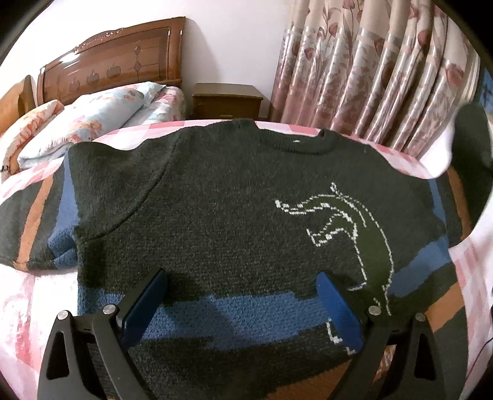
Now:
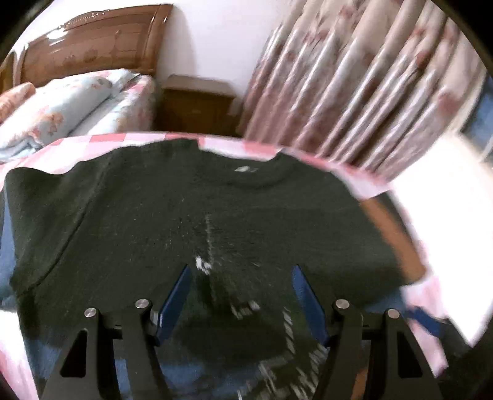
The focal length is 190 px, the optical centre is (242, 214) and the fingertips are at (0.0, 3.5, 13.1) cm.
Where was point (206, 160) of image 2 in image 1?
[265, 134]
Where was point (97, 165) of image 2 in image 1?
[166, 140]
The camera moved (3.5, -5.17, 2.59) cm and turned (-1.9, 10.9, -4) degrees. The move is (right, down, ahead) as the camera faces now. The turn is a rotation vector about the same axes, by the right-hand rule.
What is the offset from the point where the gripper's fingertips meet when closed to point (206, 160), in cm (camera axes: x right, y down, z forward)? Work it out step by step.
Same point in image 1: (265, 134)
Lens distortion: too large to triangulate
Estimated depth ≈ 20.8 cm
Right of the camera ≈ -4.1 cm
Down from the camera ≈ -6.2 cm
From the fingertips = (right, down, depth) - fingertips = (-4.1, -6.2, 20.8) - (0.0, 3.5, 13.1) = (-4.1, -9.7, 7.7) cm
Between the fingers? no
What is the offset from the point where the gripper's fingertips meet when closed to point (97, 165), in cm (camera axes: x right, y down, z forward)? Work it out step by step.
Same point in image 1: (166, 140)
Lens distortion: large, but it mostly cancels out here
Without the rotation = (166, 140) rotated by (1.9, -10.9, 4) degrees = (125, 118)
Shift in y = 118 - 165 = -47 px
Pixels from centre = 118 - 214 = -96 px
Depth = (focal length × move down - pixels from centre × move ahead) / shift = (190 × (-5.17) - (-96) × 2.59) / (-47) = (-982.3 - (-248.64)) / (-47) = -733.66 / (-47) = 15.6 cm
Right of the camera ≈ -15.7 cm
Down from the camera ≈ -5.4 cm
From the fingertips = (right, down, depth) - fingertips = (-15.7, -5.4, 15.6) - (0.0, 3.5, 13.1) = (-15.7, -8.9, 2.5) cm
Between the fingers? no
